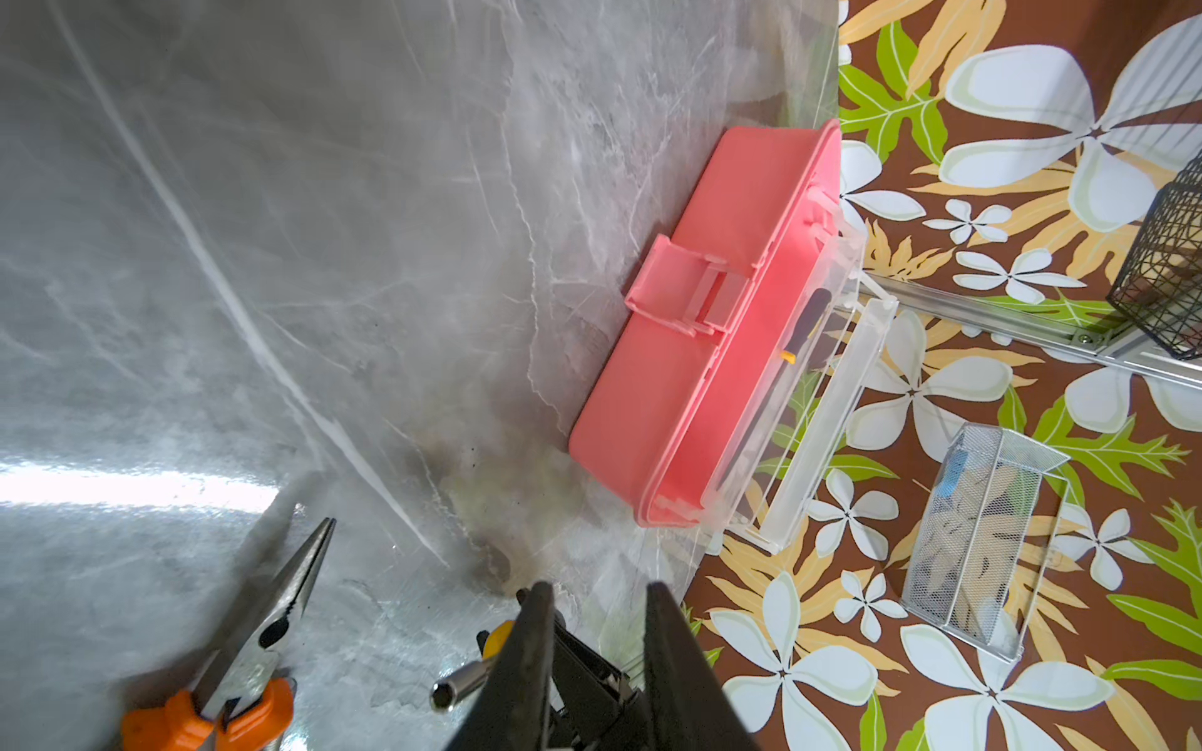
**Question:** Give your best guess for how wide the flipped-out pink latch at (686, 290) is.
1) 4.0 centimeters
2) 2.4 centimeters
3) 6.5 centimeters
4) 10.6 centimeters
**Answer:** 3

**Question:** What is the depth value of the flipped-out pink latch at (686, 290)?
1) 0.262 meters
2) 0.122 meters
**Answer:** 1

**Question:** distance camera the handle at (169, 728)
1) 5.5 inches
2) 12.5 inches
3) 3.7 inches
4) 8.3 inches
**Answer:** 1

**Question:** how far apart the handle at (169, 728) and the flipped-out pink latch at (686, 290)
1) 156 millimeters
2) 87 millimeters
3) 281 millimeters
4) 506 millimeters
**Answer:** 3

